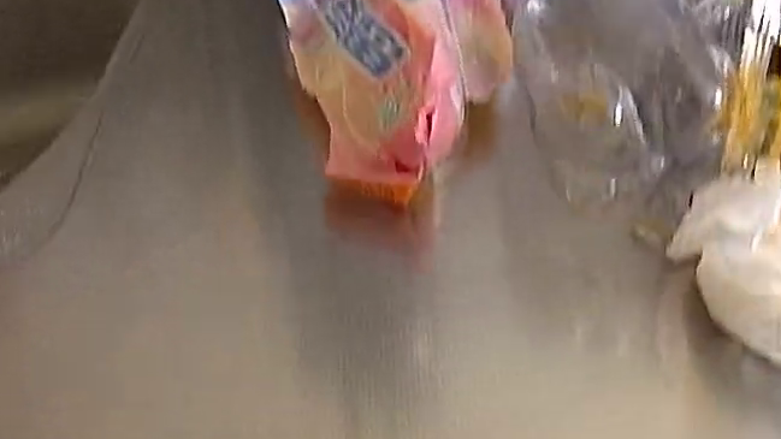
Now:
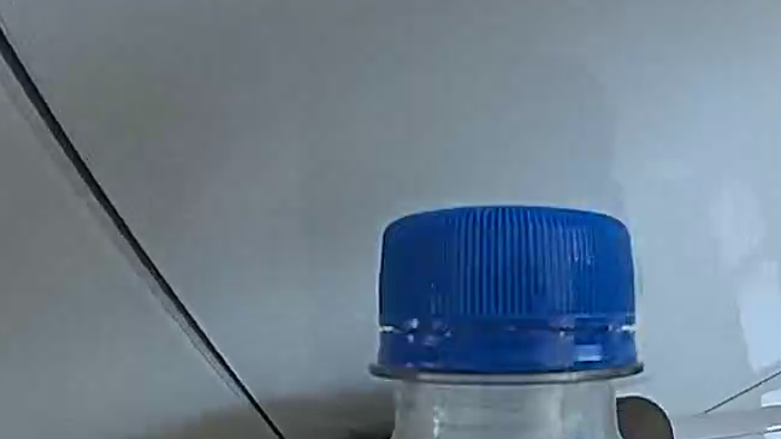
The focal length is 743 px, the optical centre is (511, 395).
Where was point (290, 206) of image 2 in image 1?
out of view
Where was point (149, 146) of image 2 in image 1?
out of view
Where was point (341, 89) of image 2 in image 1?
out of view
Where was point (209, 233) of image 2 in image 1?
out of view
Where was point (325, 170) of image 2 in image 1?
out of view
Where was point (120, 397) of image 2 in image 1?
out of view
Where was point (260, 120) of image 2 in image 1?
out of view
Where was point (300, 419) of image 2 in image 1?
out of view
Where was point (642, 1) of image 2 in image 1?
out of view
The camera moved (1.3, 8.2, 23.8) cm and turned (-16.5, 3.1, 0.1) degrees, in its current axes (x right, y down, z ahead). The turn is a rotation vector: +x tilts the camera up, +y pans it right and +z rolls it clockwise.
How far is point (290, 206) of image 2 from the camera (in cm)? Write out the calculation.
Match in image 1: out of view, so can't triangulate
Depth by eye ≈ 19.4 cm
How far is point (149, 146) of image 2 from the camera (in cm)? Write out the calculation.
Match in image 1: out of view, so can't triangulate
Depth by eye ≈ 15.0 cm
